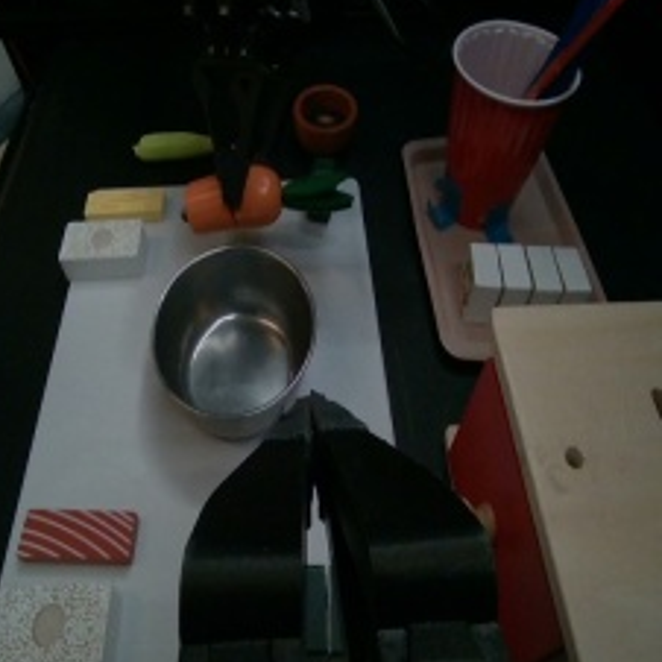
**Question:** If the gripper picked up the small red-and-white striped block at (48,537), would it bring it closer to the camera or farther from the camera to place it at the pinkish tray at (540,215)?
**Answer:** farther

**Question:** Toward the bowl at (232,332): must the small red-and-white striped block at (48,537) shift left or right in the frame?
**Answer:** right

**Question:** Quick one: in the image, is the bowl at (232,332) down or up from the pinkish tray at (540,215)?
**Answer:** down

